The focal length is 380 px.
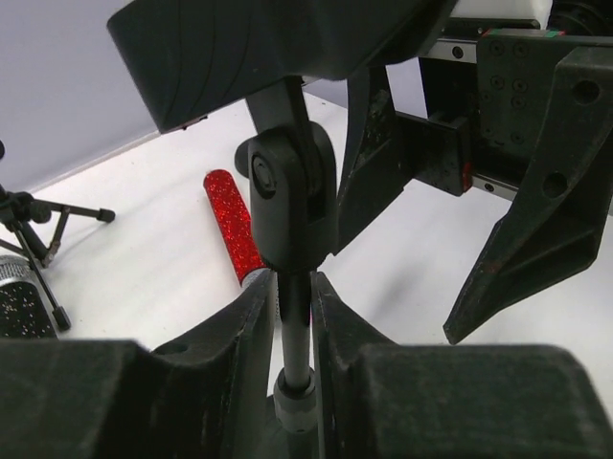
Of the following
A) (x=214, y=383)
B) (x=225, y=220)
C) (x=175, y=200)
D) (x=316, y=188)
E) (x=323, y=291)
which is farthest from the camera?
(x=175, y=200)

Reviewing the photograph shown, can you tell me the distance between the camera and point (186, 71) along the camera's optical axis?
3.25 inches

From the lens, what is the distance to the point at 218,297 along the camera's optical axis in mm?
389

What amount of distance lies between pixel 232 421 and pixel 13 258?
407 mm

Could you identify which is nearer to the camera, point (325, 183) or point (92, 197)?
point (325, 183)

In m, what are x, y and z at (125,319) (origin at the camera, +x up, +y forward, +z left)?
(-0.085, 0.368, 0.181)

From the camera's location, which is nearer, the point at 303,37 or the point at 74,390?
the point at 74,390

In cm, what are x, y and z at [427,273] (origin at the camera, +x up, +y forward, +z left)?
(-4.3, 41.7, -13.2)

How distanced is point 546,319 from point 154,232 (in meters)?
0.445

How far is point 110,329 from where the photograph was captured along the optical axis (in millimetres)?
360

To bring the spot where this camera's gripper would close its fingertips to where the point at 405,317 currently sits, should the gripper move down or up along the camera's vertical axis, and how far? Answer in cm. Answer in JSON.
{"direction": "down", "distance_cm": 6.6}

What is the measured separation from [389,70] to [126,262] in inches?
20.25

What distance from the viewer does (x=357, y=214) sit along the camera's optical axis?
231 millimetres

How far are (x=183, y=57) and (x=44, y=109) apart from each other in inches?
21.09

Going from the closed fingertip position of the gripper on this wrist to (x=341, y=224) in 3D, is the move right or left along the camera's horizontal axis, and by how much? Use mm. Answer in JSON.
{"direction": "right", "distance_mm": 26}

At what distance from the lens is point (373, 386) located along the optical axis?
3.1 centimetres

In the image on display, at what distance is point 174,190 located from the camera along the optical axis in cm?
51.0

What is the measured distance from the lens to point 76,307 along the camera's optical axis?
37.7 cm

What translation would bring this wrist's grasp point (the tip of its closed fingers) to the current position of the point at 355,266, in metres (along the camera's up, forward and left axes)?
(-0.018, 0.274, -0.059)

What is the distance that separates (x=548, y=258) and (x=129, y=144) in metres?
0.596

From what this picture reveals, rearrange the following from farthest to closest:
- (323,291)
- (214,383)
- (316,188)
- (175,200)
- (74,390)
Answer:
1. (175,200)
2. (323,291)
3. (316,188)
4. (214,383)
5. (74,390)

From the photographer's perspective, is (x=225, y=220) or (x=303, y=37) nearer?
(x=303, y=37)

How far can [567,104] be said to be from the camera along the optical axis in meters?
0.125

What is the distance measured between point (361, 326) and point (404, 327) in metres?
0.298

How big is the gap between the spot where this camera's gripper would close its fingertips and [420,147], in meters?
0.126

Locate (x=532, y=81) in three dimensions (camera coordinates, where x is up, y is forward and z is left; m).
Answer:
(0.061, 0.147, -0.089)

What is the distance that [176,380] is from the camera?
0.143 feet
